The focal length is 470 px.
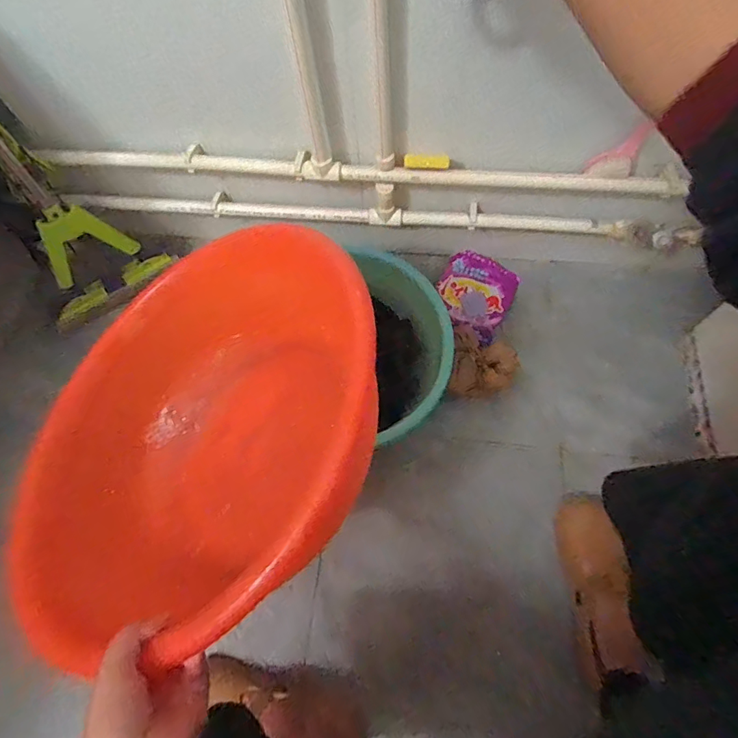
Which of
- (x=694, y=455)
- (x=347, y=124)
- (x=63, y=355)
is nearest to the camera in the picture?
(x=347, y=124)

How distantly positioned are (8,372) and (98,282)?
22.8 centimetres

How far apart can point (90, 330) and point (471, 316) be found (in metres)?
0.762

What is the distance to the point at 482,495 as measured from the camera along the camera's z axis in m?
0.806

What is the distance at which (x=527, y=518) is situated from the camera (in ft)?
2.572

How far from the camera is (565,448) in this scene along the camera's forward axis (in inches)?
32.71

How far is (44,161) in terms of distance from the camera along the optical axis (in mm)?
712

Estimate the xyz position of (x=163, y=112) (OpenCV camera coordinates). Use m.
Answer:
(-0.327, -0.413, 0.687)

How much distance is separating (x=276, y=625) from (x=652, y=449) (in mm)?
660

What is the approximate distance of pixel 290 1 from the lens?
47.5 cm

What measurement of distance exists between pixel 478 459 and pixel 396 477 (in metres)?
0.140

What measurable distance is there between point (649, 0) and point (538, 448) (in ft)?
2.347

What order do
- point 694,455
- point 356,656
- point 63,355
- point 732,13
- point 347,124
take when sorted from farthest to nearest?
point 63,355 > point 694,455 > point 356,656 > point 347,124 > point 732,13

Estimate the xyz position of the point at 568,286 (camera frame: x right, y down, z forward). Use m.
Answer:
(0.385, -0.167, 0.896)

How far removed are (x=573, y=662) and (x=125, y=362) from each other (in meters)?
0.717

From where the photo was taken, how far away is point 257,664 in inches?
29.30

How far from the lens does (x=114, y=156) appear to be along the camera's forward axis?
2.356 ft

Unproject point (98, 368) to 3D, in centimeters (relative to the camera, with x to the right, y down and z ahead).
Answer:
(-35.6, -0.7, 61.7)

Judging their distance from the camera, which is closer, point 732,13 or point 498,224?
point 732,13

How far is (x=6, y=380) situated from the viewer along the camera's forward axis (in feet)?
2.866

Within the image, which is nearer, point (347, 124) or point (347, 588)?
point (347, 124)

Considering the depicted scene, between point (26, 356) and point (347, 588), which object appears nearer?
point (347, 588)

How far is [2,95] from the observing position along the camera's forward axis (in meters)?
0.661
